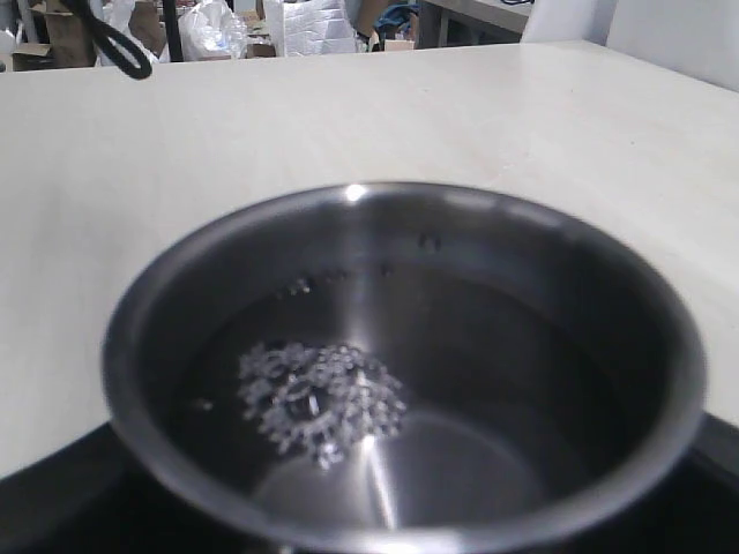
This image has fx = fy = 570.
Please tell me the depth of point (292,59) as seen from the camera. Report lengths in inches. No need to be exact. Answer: About 21 inches from the camera.
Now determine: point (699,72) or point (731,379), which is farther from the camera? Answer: Point (699,72) is more distant.
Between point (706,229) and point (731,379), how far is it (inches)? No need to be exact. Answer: Just about 4 inches.
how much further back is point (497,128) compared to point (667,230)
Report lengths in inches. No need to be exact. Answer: Approximately 5 inches.
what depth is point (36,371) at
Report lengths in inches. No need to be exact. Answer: 7 inches.
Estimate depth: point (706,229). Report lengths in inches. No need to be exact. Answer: The depth is 11 inches.
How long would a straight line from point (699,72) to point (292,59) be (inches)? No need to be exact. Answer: 14 inches or so.
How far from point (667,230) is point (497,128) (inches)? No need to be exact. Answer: Just about 6 inches.
